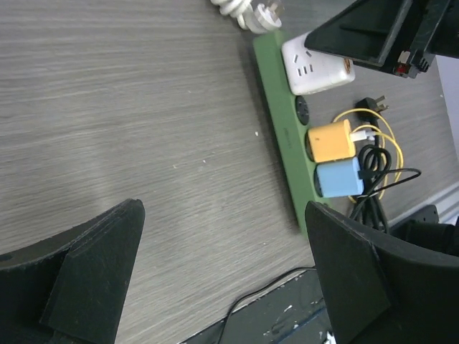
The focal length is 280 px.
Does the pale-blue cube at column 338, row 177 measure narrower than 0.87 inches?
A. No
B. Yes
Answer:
A
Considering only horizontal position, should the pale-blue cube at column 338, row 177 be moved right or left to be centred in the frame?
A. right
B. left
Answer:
B
